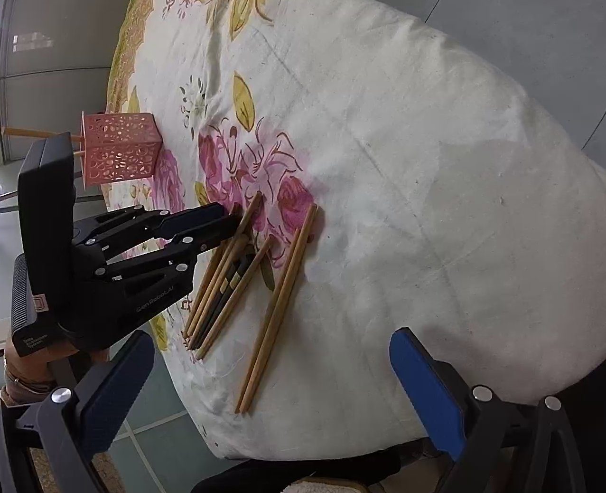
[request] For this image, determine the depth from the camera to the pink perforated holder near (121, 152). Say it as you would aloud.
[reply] Twenty-nine centimetres
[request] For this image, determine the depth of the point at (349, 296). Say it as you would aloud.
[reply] Sixteen centimetres
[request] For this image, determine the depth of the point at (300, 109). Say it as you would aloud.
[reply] Sixteen centimetres
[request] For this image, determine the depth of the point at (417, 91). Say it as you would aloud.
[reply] Eleven centimetres
